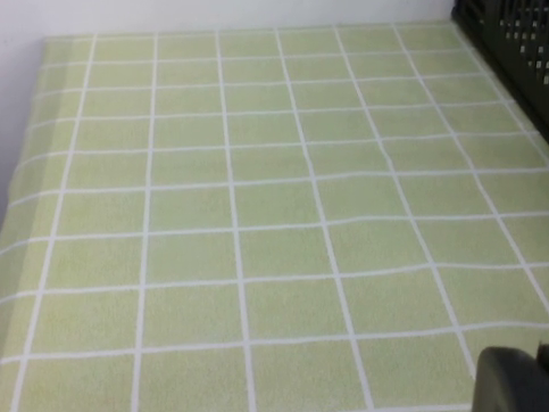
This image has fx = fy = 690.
what is distance of point (188, 39) to the camera

55.3 cm

Has point (480, 280) got more than 50 cm of space between it and the camera? Yes or no?

no

Farther one, point (351, 207) or point (440, 74)?

point (440, 74)

Compare the depth of point (394, 112) and point (84, 392); which is closer to the camera?

point (84, 392)

Depth of point (154, 36) from the viewer?

55.6 cm

Please give distance of point (154, 36) from point (188, 39).

2.8 cm

Between point (84, 392) and point (394, 112), how far is it?

28.3 cm

